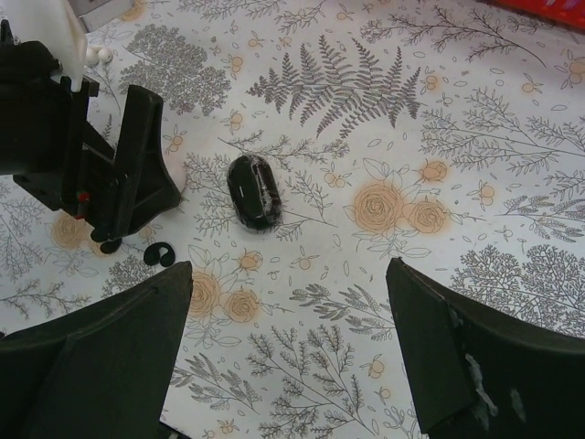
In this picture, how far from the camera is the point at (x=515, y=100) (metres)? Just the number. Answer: 0.300
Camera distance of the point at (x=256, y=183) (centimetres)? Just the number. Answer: 29.5
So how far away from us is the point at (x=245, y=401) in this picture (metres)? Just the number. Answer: 0.292
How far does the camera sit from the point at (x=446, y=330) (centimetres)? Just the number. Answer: 9.4
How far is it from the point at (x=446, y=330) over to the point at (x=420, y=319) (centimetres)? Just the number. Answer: 1.9
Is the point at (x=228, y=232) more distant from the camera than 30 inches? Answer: no
